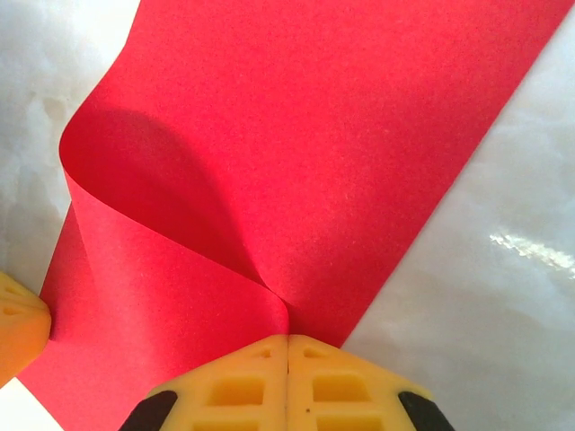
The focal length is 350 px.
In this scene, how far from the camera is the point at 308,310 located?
0.292 feet

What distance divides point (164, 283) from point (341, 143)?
6.3 centimetres

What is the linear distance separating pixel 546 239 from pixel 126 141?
0.108m

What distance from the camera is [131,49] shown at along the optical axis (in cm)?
9.7

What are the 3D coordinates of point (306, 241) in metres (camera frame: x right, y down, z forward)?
(0.005, 0.006, 0.087)

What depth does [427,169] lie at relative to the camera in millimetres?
77

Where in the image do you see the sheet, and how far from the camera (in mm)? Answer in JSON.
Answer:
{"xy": [314, 136], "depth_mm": 84}

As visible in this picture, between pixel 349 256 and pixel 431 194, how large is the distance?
23 millimetres

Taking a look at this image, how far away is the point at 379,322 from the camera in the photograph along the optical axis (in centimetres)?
8.5

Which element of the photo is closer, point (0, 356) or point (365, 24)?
point (365, 24)

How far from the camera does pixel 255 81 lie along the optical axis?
8.7cm

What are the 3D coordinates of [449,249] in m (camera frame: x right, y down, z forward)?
(0.036, 0.007, 0.078)

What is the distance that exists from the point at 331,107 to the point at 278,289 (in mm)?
47

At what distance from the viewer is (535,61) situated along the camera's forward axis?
6.8cm

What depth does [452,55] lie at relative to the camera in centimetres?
7.2

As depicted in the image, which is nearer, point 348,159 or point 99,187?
point 348,159

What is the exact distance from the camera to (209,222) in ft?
0.315
